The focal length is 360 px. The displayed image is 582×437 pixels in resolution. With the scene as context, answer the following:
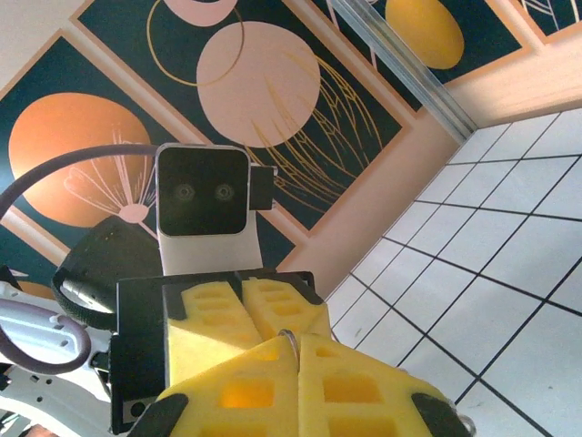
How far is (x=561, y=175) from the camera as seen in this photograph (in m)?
0.453

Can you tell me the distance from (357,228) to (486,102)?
0.354 m

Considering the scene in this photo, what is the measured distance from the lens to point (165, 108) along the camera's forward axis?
2.342 ft

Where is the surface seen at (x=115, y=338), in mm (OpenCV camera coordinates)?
(-74, 49, 151)

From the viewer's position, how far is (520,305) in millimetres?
367

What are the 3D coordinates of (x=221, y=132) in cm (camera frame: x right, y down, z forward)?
(-14.2, -18.4, 73.6)

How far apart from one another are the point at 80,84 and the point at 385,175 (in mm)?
642

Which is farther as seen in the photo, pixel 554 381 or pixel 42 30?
pixel 42 30

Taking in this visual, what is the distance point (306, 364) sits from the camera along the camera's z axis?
7.3 cm

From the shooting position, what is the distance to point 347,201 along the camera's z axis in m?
0.785

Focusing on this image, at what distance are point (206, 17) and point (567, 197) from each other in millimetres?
682

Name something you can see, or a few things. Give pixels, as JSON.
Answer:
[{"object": "keyring", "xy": [288, 335]}]

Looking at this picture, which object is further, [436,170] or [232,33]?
[436,170]

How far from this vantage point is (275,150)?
756 millimetres

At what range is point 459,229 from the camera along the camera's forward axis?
1.788 feet

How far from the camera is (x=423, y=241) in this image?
60.5cm

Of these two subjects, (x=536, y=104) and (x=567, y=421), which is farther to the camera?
(x=536, y=104)

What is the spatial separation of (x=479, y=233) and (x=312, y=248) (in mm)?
359
